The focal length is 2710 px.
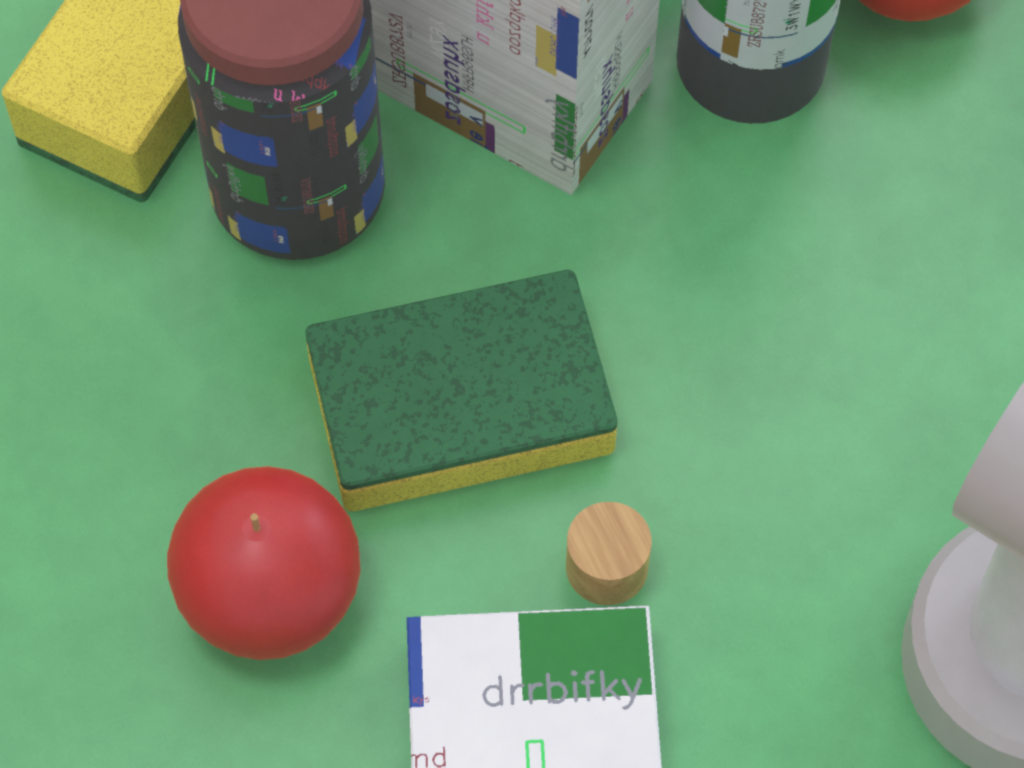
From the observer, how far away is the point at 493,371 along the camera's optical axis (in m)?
0.99

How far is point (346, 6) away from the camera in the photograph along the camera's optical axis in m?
0.93

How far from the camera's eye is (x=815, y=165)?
1.06m

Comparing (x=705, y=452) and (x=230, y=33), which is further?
(x=705, y=452)

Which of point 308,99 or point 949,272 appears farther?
point 949,272

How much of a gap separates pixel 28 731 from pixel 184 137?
24.5cm

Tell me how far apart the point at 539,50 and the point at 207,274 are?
162mm

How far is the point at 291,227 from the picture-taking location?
1.01m

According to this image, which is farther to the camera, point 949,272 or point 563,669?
point 949,272

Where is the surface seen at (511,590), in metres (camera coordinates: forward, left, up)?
(0.985, 0.000, -0.075)

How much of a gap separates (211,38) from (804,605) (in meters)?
0.29

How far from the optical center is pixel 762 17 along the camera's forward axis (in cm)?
100.3

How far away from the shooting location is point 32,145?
105.9 centimetres

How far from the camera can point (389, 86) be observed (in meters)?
1.07

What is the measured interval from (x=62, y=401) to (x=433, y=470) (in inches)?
5.79

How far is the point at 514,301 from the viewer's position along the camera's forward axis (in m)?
1.01

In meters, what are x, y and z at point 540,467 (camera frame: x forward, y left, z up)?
(1.001, -0.011, -0.031)
